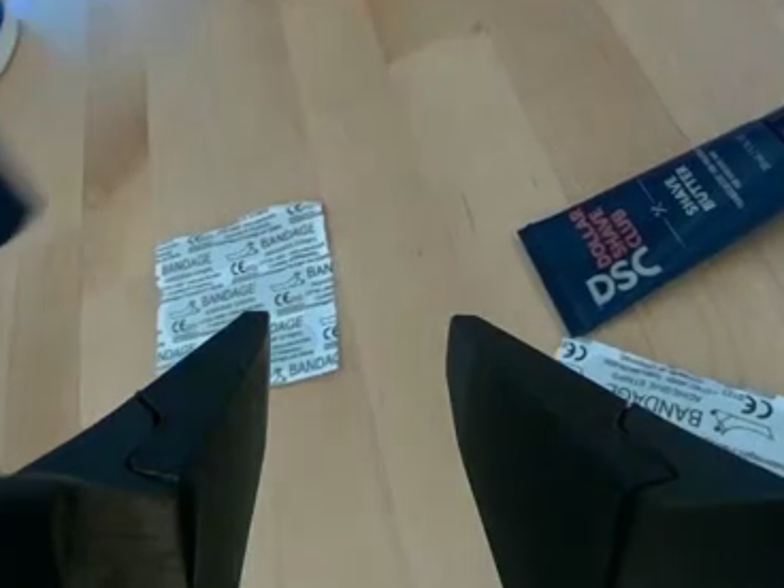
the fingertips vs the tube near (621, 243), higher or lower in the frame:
lower
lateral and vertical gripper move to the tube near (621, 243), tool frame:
right 10.1 centimeters; down 3.1 centimeters
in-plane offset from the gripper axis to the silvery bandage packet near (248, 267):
left 3.2 centimeters; down 7.2 centimeters
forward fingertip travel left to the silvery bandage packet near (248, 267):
19.3 centimeters
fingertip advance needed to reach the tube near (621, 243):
12.0 centimeters
